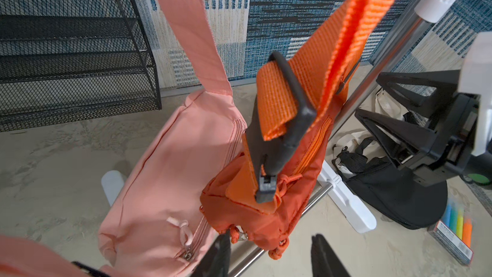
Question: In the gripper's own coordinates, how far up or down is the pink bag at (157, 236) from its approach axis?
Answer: down 0.125 m

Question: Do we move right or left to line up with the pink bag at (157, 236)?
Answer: left

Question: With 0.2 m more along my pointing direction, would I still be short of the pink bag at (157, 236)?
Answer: no

